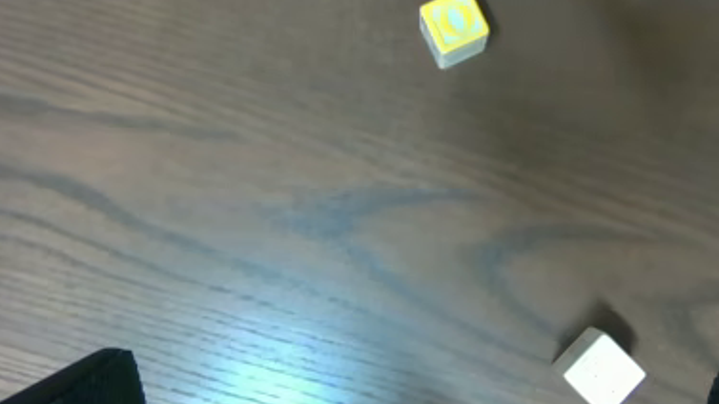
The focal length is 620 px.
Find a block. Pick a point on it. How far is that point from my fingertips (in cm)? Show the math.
Where the fingertips would meet: pixel (413, 385), depth ≈ 9.5 cm
Block: pixel (594, 364), depth ≈ 31.1 cm
Forward = object depth - fingertip depth = 31.1 - 9.5 = 21.6 cm
Right of the fingertips ≈ 8.9 cm
Down from the fingertips ≈ 6.6 cm
Total distance = sqrt(forward^2 + right^2 + down^2) = sqrt(21.6^2 + 8.9^2 + 6.6^2) = 24.3 cm
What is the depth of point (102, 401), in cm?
8.5
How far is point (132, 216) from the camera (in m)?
0.352
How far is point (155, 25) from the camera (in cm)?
36.8
